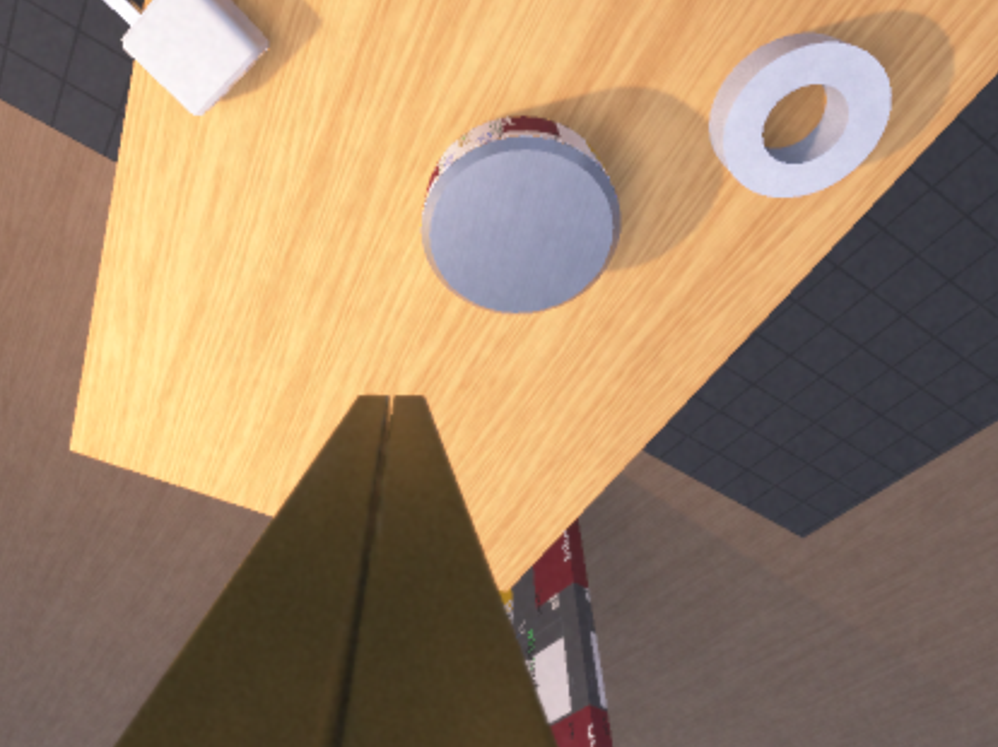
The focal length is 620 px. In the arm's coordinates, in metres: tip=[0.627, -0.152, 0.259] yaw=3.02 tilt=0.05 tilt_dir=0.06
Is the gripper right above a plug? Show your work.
Plug: pixel (186, 32)
Spot straight below the gripper: (443, 119)
Gap right in the picture ≈ -0.098 m
Gap up in the picture ≈ 0.037 m
Picture right, in the arm's axes = (cos(yaw), sin(yaw)) = (cos(3.02), sin(3.02)) = (-0.993, 0.121)
Picture up, in the arm's axes = (-sin(yaw), cos(yaw)) = (-0.121, -0.993)
Move = gap right · picture right + gap up · picture up = -0.098 · (-0.993, 0.121) + 0.037 · (-0.121, -0.993) = (0.093, -0.049) m
Goal = tip + move = (0.627, -0.152) + (0.093, -0.049) = (0.720, -0.201) m
Distance to move = √(0.093² + (-0.049)²) = 0.105 m
Lined up (within 0.02 m)? 0.105 ≥ 0.02, so no
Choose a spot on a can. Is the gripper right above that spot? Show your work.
Can: pixel (519, 215)
Spot straight below the gripper: (443, 119)
Gap right in the picture ≈ 0.034 m
Gap up in the picture ≈ -0.028 m
Picture right, in the arm's axes = (cos(yaw), sin(yaw)) = (cos(3.02), sin(3.02)) = (-0.993, 0.121)
Picture up, in the arm's axes = (-sin(yaw), cos(yaw)) = (-0.121, -0.993)
Move = gap right · picture right + gap up · picture up = 0.034 · (-0.993, 0.121) + (-0.028) · (-0.121, -0.993) = (-0.030, 0.032) m
Goal = tip + move = (0.627, -0.152) + (-0.030, 0.032) = (0.597, -0.120) m
Distance to move = √((-0.030)² + 0.032²) = 0.044 m
Lined up (within 0.02 m)? 0.044 ≥ 0.02, so no
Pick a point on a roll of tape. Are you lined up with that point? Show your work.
Roll of tape: pixel (832, 133)
Spot straight below the gripper: (443, 119)
Gap right in the picture ≈ 0.160 m
Gap up in the picture ≈ 0.002 m
Picture right, in the arm's axes = (cos(yaw), sin(yaw)) = (cos(3.02), sin(3.02)) = (-0.993, 0.121)
Picture up, in the arm's axes = (-sin(yaw), cos(yaw)) = (-0.121, -0.993)
Move = gap right · picture right + gap up · picture up = 0.160 · (-0.993, 0.121) + 0.002 · (-0.121, -0.993) = (-0.159, 0.017) m
Goal = tip + move = (0.627, -0.152) + (-0.159, 0.017) = (0.468, -0.135) m
Distance to move = √((-0.159)² + 0.017²) = 0.160 m
Lined up (within 0.02 m)? 0.160 ≥ 0.02, so no
